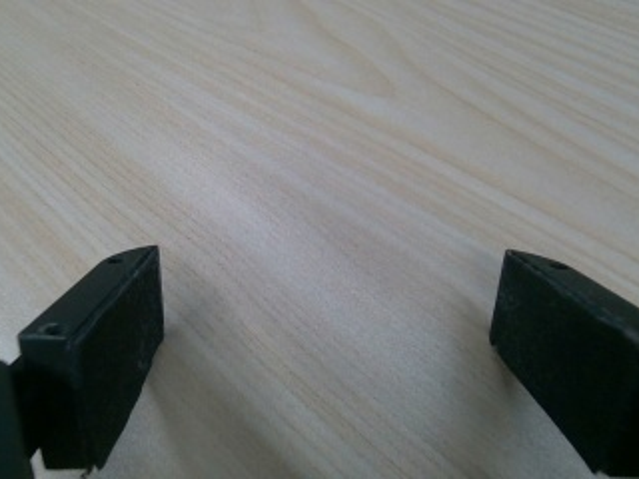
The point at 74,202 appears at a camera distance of 117 mm.
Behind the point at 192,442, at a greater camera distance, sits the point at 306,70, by 57 mm.
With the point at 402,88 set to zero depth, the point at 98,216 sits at -31 mm.
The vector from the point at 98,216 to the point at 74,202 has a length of 9 mm.
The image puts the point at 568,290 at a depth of 72 mm.
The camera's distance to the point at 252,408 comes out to 95 mm.
